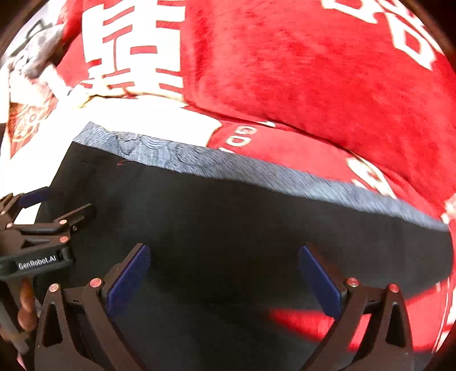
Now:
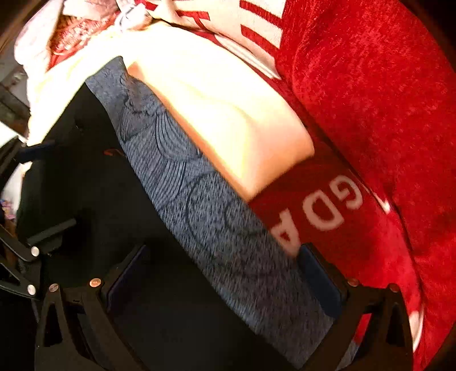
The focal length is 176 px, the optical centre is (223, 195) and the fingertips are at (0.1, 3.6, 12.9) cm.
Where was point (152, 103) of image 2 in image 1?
[133, 134]
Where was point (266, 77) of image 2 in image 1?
[181, 106]
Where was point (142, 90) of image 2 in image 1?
[120, 133]
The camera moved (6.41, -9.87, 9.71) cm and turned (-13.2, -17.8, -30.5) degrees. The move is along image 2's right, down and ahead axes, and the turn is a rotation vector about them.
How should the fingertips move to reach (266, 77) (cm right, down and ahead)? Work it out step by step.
Same point in image 1: (181, 106)
Lens distortion: too large to triangulate
Depth by eye ≈ 14.1 cm
Right of the camera ≈ 4.2 cm
Down from the camera ≈ -11.6 cm
Offset = (right, down, depth) - fingertips = (4.2, -11.6, 14.1) - (0.1, 3.6, 12.9) = (4.1, -15.2, 1.2) cm
Between the fingers? no
